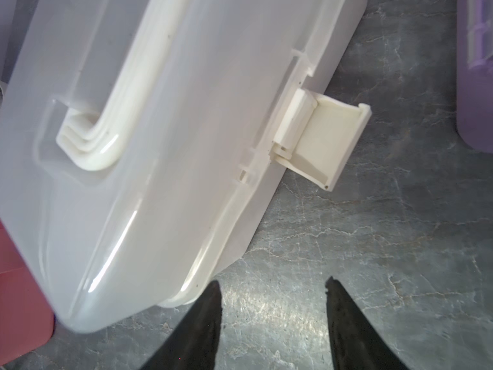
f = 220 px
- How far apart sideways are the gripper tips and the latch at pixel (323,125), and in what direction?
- Estimate: 2.9 centimetres right.
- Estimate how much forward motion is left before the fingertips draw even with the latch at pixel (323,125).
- The latch at pixel (323,125) is 6.2 centimetres ahead.
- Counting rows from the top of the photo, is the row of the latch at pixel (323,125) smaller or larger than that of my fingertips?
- The row number is smaller for the latch at pixel (323,125).
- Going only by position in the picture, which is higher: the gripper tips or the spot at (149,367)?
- The gripper tips are higher in the picture.
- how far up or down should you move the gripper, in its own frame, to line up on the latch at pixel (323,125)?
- The gripper should go 5.5 centimetres up.
